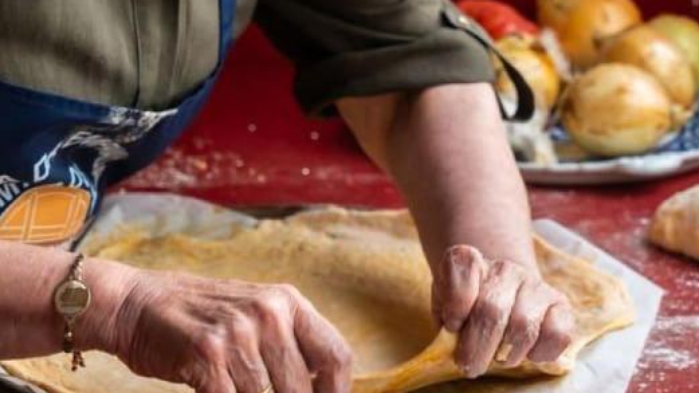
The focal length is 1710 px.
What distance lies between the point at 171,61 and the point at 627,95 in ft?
2.14

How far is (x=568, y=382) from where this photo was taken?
1.51 meters

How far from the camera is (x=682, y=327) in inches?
65.1

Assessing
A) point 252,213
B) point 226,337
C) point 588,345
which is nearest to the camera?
point 226,337

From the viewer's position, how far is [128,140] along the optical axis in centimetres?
168

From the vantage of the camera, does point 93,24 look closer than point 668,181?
Yes

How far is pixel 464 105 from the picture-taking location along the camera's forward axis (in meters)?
1.79

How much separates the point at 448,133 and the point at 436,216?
0.10 meters

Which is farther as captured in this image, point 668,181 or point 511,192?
point 668,181

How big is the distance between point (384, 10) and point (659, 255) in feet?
1.30

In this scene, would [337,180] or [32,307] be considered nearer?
[32,307]

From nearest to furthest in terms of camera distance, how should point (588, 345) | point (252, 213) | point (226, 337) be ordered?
point (226, 337) < point (588, 345) < point (252, 213)

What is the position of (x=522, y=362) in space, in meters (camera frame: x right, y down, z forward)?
(0.15, 0.14, 1.48)

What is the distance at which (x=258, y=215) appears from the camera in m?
1.92

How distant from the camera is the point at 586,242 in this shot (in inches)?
72.8

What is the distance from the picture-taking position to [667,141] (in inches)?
83.5

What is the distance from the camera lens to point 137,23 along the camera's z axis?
1.57 meters

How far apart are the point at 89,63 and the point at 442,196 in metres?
0.40

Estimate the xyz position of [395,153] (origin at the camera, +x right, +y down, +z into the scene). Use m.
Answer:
(0.05, -0.05, 1.83)

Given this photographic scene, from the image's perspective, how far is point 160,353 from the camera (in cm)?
135

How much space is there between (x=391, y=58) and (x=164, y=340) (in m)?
0.57

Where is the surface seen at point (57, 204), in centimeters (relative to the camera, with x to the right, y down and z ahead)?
(-29, 1, 168)

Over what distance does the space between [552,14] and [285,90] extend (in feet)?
1.26
